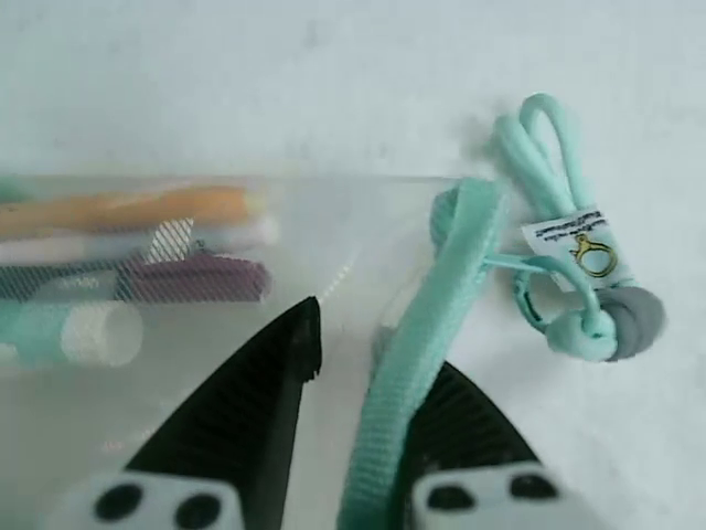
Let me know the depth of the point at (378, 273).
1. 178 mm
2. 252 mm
1
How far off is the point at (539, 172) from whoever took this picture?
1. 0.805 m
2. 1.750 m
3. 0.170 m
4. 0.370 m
3
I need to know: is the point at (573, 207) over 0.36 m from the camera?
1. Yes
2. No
2
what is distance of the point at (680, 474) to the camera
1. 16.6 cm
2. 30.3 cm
1
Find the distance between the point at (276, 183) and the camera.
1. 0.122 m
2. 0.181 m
2
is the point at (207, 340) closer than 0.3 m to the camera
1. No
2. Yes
2
